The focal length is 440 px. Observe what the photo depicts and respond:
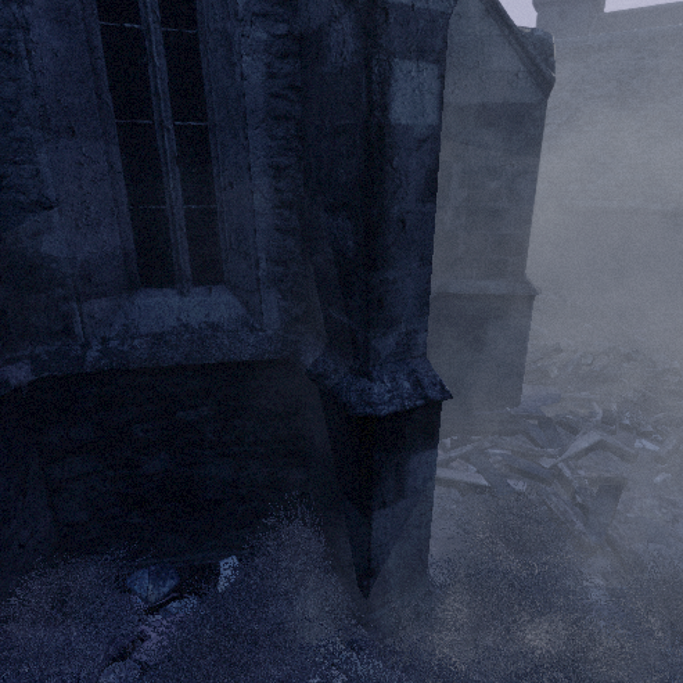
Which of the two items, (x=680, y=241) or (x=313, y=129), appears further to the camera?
(x=680, y=241)

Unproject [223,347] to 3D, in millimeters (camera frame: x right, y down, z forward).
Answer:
(-957, 36, 3769)

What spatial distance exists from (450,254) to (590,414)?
3647 mm

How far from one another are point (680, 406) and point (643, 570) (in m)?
4.03

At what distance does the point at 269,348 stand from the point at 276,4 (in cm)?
249

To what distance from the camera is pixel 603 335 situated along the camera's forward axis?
9.72 metres

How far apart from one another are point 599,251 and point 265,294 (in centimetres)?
1309

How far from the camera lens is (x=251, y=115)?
3184 mm

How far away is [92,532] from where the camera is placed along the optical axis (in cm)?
409

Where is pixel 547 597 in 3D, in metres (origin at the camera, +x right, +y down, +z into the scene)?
(1.82, 2.24, 3.87)

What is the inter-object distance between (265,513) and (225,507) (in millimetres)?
360

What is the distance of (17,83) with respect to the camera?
303 centimetres

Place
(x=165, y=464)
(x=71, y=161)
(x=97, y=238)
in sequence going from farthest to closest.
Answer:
1. (x=165, y=464)
2. (x=97, y=238)
3. (x=71, y=161)

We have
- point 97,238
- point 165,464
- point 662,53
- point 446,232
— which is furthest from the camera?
point 662,53

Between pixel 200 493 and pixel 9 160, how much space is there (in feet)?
9.55

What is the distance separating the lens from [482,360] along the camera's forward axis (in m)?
6.15

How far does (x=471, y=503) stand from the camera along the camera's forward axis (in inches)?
197

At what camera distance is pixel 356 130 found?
2609 mm

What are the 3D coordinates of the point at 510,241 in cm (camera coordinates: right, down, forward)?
(224, -132, 562)

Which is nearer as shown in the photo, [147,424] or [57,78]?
[57,78]

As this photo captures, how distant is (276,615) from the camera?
12.3ft

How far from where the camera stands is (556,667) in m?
3.45
